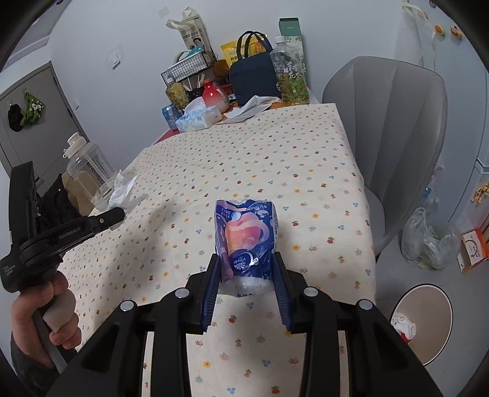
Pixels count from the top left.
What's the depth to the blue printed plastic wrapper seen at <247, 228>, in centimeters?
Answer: I'd say 13.4 centimeters.
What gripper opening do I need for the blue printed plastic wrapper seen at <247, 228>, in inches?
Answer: I'd estimate 1.6 inches.
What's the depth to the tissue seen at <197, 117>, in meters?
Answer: It's 0.525 meters away.
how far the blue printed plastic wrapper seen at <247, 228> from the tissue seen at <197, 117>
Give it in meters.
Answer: That's roughly 0.515 meters.
